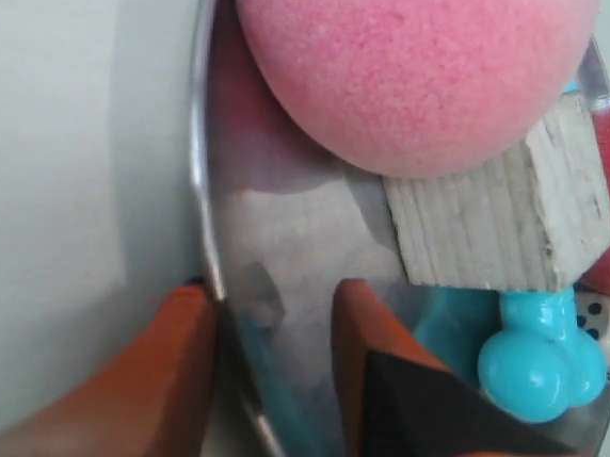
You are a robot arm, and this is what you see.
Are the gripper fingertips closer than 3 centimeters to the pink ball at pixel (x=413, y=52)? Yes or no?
no
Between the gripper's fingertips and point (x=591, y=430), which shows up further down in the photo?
point (x=591, y=430)
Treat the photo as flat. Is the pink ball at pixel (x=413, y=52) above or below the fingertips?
above
